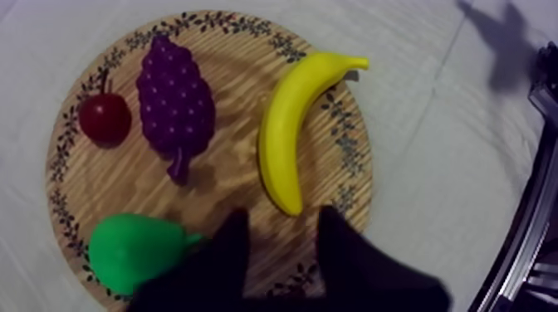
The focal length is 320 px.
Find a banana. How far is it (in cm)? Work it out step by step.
Location: (322, 67)
Edges: (268, 192), (332, 53)
Size in pixels = √((332 - 268)² + (192 - 53)²) = 153 px
Real size ≈ 13.4 cm
Depth = focal length · real size / size in pixels = 320 · 13.4 / 153 = 28.0 cm
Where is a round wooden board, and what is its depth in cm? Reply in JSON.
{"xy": [105, 182], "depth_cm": 29.3}
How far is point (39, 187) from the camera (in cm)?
29.1
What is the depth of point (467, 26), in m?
0.329
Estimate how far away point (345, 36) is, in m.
0.324
